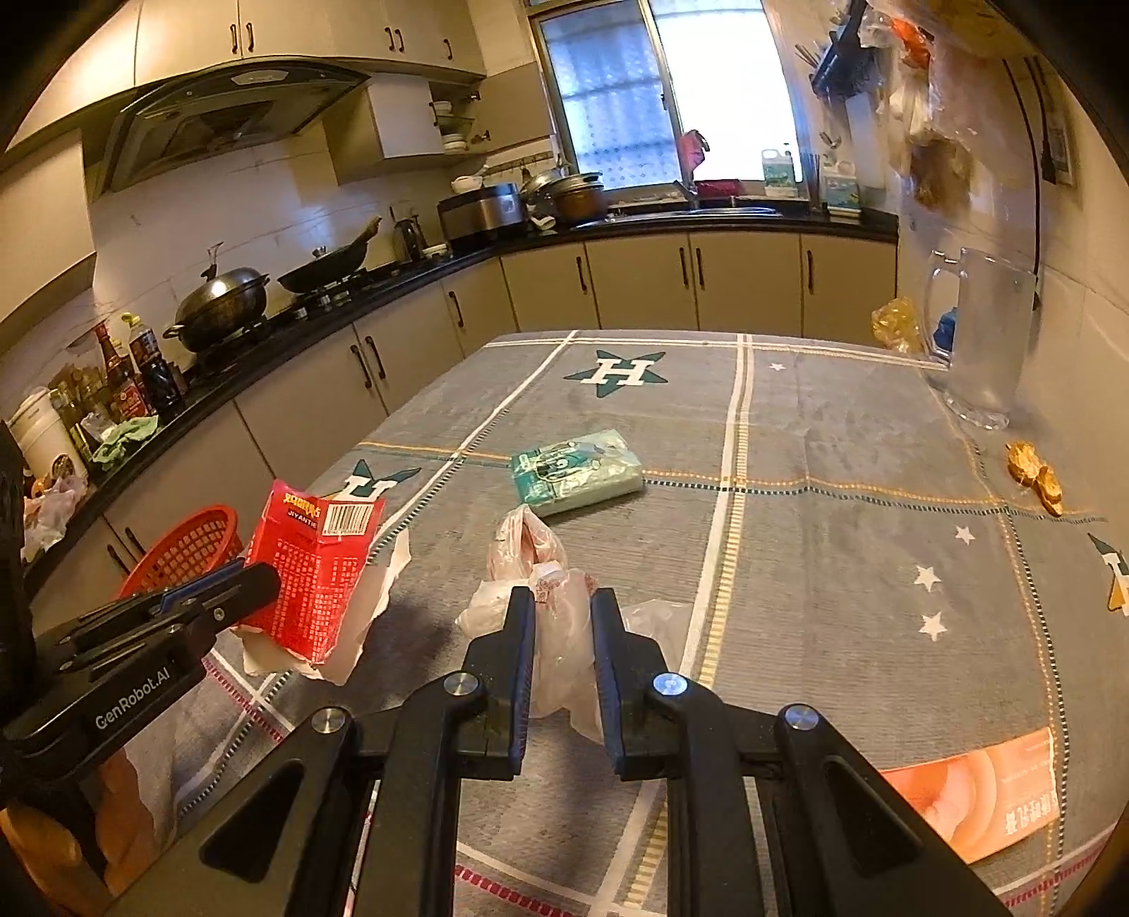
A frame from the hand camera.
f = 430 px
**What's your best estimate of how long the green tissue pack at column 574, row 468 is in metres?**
0.076 m

